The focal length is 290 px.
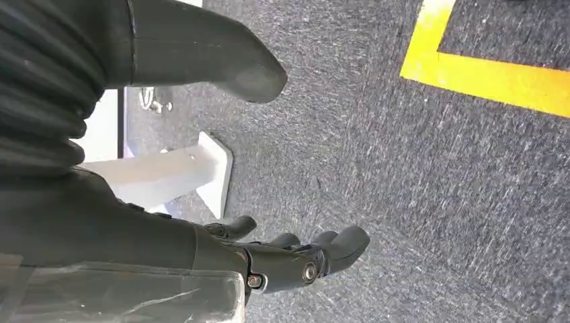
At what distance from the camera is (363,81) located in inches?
24.99

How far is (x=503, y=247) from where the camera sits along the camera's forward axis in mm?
469

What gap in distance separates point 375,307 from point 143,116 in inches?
66.87

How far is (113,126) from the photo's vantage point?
2.094m

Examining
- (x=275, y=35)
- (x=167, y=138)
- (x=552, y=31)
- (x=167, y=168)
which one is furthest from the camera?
(x=167, y=138)

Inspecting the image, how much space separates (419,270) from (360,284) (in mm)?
164

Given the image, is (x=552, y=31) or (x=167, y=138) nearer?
(x=552, y=31)

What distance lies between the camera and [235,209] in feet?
3.618

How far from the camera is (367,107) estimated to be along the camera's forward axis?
24.93 inches

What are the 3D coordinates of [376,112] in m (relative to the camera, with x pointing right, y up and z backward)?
(0.193, 0.108, -0.617)

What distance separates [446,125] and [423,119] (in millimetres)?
42

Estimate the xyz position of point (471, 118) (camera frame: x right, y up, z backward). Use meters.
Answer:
(0.312, 0.075, -0.484)

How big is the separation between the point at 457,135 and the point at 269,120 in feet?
1.758

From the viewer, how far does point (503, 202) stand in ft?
1.517

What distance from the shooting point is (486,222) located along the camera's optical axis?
482 mm

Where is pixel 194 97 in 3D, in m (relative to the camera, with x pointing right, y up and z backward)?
(-0.397, 0.290, -1.268)

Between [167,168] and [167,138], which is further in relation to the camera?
[167,138]

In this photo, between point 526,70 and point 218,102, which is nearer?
point 526,70

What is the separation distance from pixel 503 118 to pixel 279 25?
0.600 meters

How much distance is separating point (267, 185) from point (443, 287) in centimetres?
55.7

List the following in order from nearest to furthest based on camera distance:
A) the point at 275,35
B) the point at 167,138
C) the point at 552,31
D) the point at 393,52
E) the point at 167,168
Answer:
the point at 552,31 → the point at 393,52 → the point at 275,35 → the point at 167,168 → the point at 167,138

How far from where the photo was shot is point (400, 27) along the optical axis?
55.7 centimetres

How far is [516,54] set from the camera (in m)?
0.430
